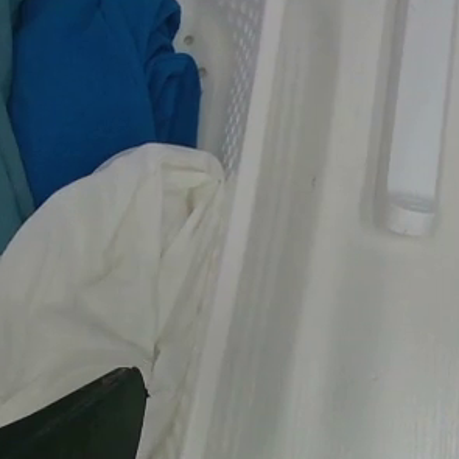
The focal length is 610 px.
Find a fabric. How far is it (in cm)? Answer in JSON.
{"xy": [103, 86], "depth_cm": 29.4}
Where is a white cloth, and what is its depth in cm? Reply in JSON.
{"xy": [95, 288], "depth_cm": 27.2}
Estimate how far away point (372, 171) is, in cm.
35.8
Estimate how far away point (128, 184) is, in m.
0.267
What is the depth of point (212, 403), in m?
0.245
